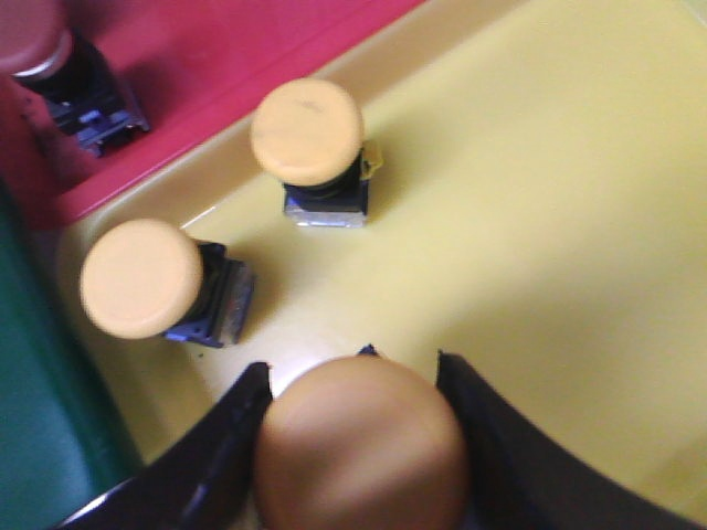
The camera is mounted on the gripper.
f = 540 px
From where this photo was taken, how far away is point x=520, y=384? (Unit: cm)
~22.7 centimetres.
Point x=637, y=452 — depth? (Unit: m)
~0.217 metres.
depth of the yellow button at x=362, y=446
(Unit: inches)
~3.4 inches.
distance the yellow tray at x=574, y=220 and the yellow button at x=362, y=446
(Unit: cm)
~18.9 centimetres.
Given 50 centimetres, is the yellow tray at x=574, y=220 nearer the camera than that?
Yep.
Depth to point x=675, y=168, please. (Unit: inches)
~9.6 inches.
